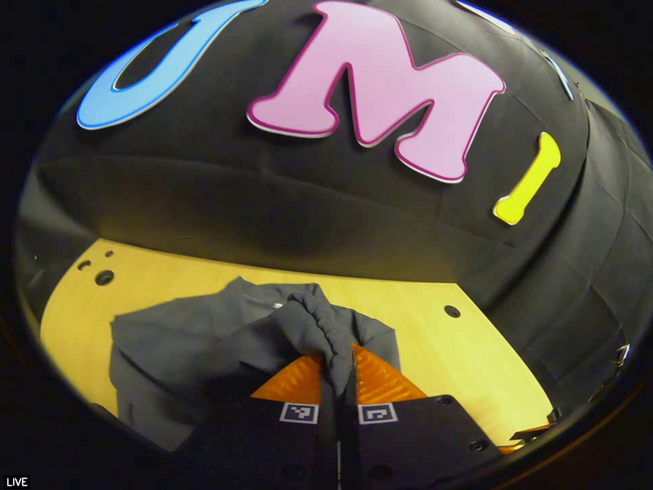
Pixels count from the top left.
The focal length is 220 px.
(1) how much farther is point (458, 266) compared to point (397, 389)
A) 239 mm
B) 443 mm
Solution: B
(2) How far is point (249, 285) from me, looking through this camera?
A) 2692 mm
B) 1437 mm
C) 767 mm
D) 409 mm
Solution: D
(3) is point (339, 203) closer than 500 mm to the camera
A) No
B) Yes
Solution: B
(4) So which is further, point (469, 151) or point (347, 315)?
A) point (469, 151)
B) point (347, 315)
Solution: B
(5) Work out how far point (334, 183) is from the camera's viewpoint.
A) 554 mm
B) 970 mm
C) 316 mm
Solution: C
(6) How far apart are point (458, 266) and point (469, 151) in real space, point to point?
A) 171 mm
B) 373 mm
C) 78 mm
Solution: B
